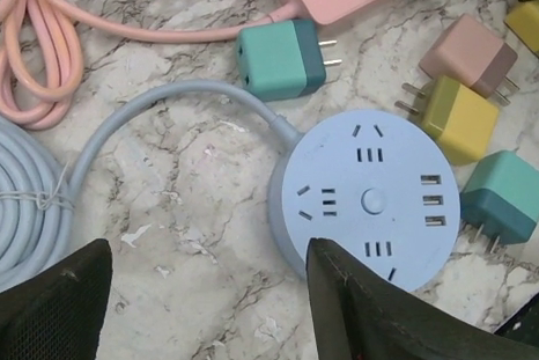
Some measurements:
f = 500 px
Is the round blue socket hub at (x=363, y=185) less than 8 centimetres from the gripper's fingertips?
no
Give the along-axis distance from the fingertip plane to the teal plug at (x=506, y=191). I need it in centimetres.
10.7 centimetres
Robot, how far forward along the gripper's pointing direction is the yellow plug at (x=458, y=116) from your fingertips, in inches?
5.7 inches
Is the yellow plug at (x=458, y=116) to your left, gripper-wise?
no
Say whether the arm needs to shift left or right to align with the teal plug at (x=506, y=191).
right
